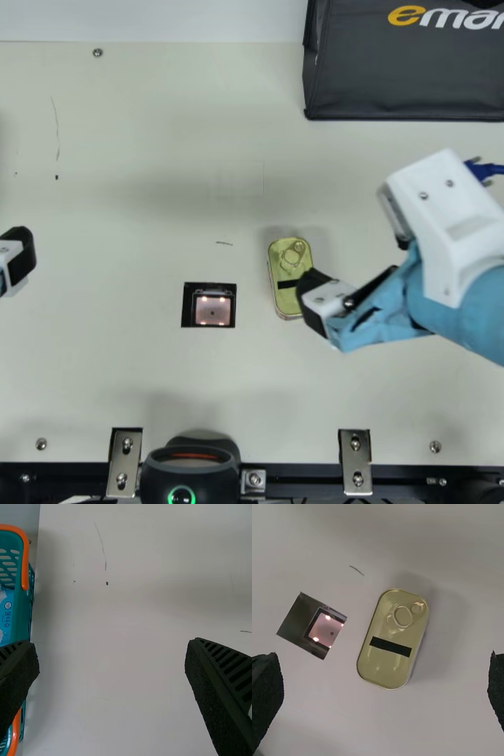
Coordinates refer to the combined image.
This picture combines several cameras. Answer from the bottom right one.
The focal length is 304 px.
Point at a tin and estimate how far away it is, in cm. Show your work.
Pixel: (393, 630)
Edges: (377, 685), (410, 592)
Size in pixels = sqrt((410 - 377)**2 + (685 - 592)**2) = 99 px
Physical size ~ 9.9 cm
Distance = focal length * physical size / size in pixels = 304 * 9.9 / 99 = 30.4 cm
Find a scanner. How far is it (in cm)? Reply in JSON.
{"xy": [315, 627], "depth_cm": 36.5}
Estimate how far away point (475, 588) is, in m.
0.351
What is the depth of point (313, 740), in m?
0.344
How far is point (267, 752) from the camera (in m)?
0.347
